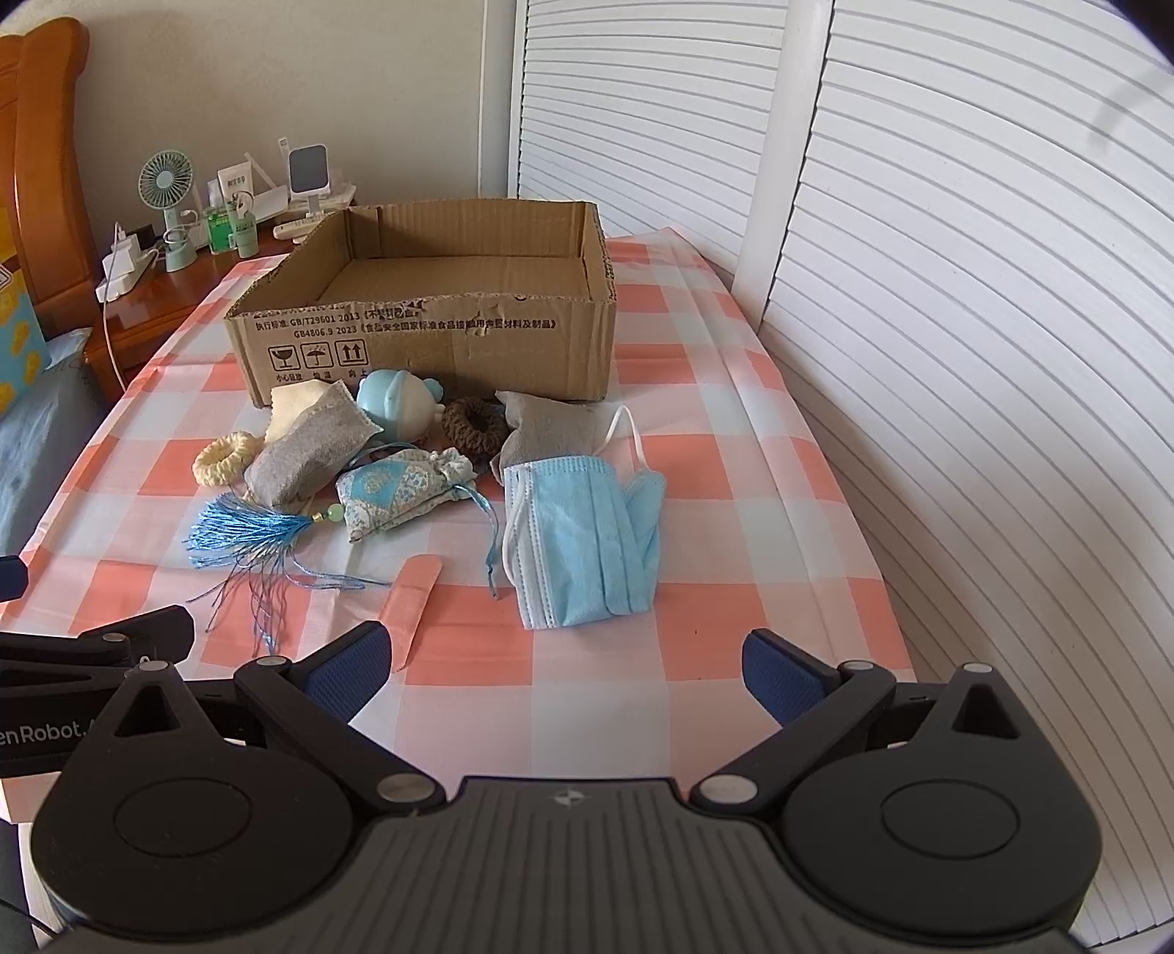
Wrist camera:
[request] From the camera's point of view, is the brown scrunchie at (475,425) or the patterned pouch at (381,494) farther away?
[reply] the brown scrunchie
[request] Longest visible extent of the patterned pouch at (381,494)?
[reply] 2.8 inches
[request] Of the two, the blue pleated face mask at (580,544) and the brown cardboard box at (483,296), which one is farther back?
[reply] the brown cardboard box
